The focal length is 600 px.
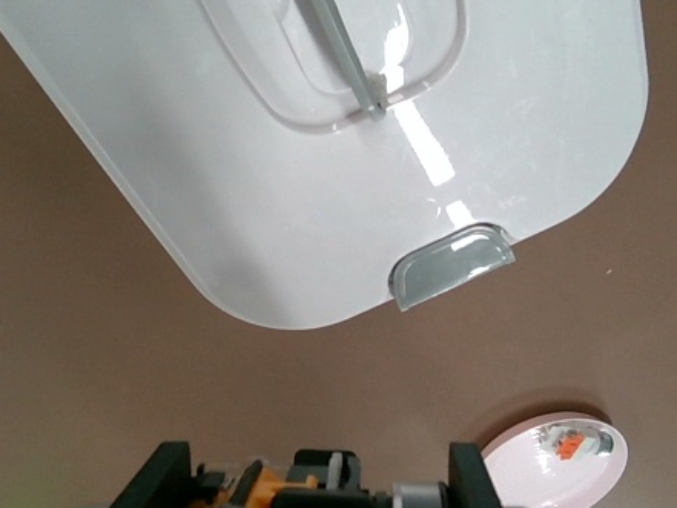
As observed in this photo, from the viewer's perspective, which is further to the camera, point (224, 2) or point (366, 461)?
point (366, 461)

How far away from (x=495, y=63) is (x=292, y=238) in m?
0.12

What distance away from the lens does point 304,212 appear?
274 millimetres

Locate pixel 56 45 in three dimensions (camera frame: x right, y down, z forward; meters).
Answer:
(-0.105, -0.078, 0.225)

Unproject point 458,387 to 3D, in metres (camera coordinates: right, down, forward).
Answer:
(0.115, 0.128, 0.564)

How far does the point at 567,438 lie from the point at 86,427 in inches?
18.23

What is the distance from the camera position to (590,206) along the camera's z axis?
0.48m

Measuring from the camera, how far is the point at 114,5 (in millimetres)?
220

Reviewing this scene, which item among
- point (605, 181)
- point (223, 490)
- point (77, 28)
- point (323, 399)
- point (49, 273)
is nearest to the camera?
point (223, 490)

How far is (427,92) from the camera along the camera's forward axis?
0.25 metres

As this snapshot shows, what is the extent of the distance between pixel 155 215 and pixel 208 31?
0.08m

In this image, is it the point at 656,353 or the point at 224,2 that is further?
the point at 656,353

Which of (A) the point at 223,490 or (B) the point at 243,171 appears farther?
(B) the point at 243,171

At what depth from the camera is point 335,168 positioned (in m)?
0.27

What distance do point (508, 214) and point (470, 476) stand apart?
7.04 inches

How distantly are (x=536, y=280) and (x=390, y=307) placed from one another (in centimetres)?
12.9

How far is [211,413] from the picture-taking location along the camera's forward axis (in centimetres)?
53.7

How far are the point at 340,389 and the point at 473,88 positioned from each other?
1.157ft

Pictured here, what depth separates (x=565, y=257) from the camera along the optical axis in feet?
1.65

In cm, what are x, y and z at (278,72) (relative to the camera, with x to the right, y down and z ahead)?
(-2.4, -7.4, 24.4)

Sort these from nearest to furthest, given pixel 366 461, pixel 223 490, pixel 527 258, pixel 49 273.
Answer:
pixel 223 490
pixel 49 273
pixel 527 258
pixel 366 461

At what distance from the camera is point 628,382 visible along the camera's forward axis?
23.55 inches

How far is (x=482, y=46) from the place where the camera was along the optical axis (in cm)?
24.7
